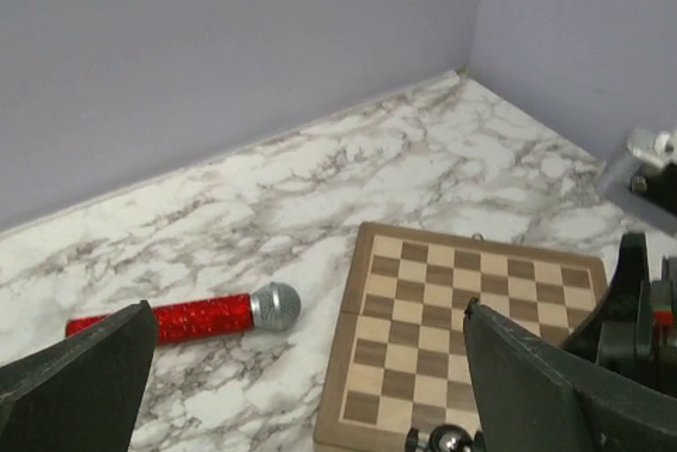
<question>Still short of the chessboard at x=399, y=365 after the jaws advance 70 mm straight ahead?</question>
<answer>Yep</answer>
<question>Which way is the chessboard from the gripper, left or right?</question>
<answer>Right</answer>
